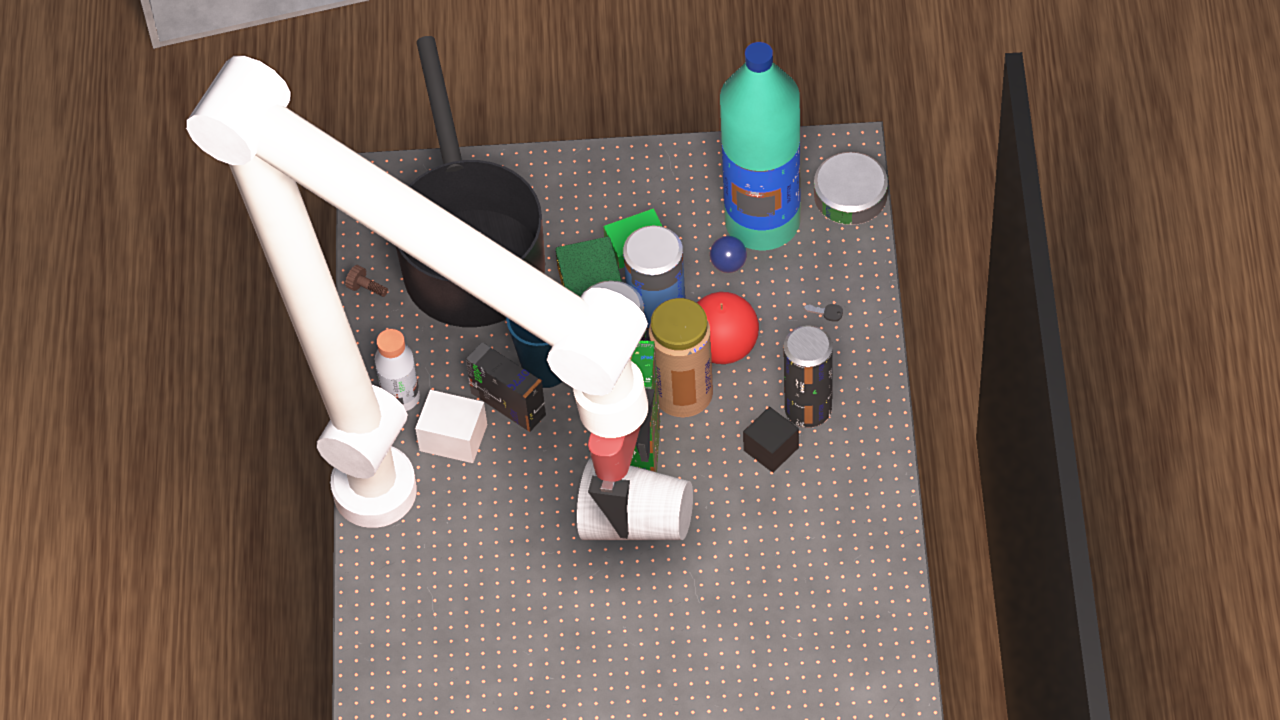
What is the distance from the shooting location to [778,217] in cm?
387.2

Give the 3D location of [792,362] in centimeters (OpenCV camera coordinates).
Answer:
(16.5, 0.3, 368.1)

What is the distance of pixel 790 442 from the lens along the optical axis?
12.276 feet

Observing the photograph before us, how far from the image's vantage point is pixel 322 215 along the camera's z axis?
16.052 ft

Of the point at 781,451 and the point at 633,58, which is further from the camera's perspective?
the point at 633,58

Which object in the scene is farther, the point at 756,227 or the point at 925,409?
the point at 925,409

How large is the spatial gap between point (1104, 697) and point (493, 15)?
6.389 ft

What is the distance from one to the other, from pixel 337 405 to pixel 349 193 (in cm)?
41.3

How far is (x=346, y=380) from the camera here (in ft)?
11.610

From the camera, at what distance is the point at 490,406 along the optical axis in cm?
382.0

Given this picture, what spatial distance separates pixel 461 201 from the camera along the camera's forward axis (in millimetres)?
3948

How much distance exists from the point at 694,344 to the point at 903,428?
0.270 m

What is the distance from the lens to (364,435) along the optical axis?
3.615 m

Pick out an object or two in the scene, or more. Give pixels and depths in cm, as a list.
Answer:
- block (451, 426): 375.1 cm

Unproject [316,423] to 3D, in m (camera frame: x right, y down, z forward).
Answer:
(-0.447, 0.088, 4.700)

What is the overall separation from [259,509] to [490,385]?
0.938 metres

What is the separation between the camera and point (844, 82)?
16.348ft

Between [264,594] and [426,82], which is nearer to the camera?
[426,82]
